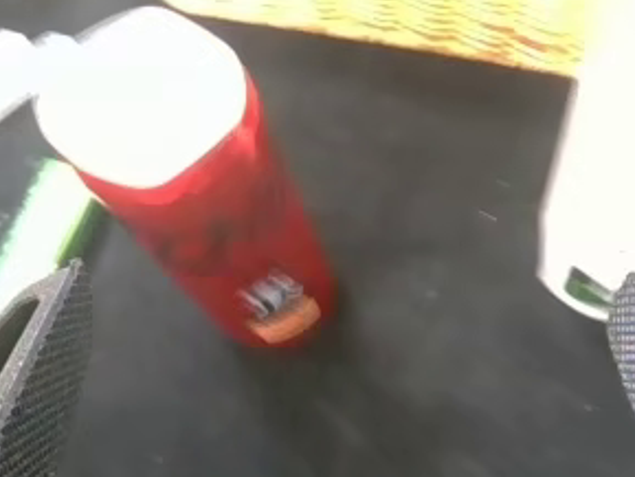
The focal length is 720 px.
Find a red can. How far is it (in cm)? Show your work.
Pixel: (203, 196)
Opposite edges: (139, 236), (264, 125)
Apparent span = sqrt((264 - 139)^2 + (236 - 125)^2) = 167 px
Real span ≈ 4.8 cm
Depth = focal length * real span / apparent span = 720 * 4.8 / 167 = 20.7 cm
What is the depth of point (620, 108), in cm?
20.0
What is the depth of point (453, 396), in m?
0.287
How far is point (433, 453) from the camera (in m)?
0.281
